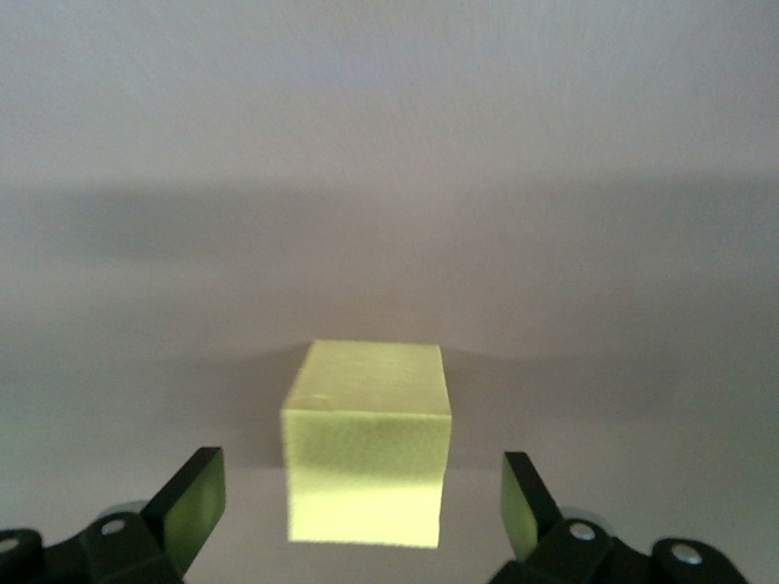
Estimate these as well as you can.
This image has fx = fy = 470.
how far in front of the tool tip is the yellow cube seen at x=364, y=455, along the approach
0.2 in
